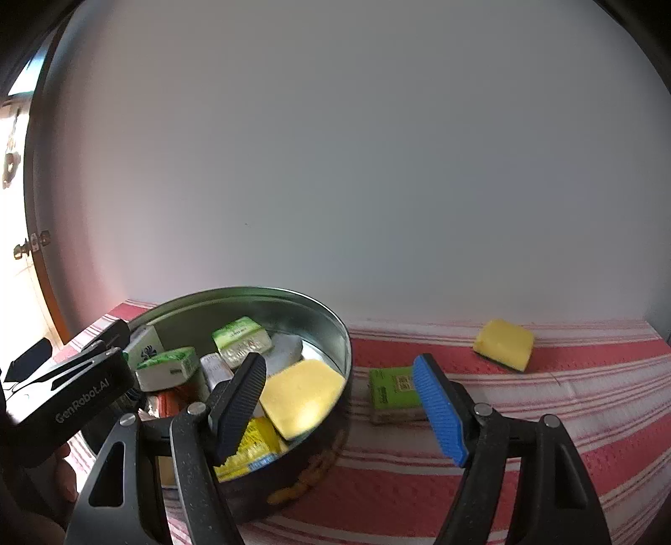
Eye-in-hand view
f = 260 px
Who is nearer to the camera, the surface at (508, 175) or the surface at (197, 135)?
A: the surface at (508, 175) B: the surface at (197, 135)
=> A
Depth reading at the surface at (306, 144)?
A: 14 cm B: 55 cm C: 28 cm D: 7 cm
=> C
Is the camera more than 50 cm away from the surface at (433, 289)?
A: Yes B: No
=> B
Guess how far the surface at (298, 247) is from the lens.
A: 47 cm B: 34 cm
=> B
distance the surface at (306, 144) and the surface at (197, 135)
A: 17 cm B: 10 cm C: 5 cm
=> A
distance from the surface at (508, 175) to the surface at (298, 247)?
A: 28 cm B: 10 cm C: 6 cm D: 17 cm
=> A
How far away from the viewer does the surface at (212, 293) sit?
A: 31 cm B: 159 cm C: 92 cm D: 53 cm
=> A
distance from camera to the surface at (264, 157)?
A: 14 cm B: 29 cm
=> B
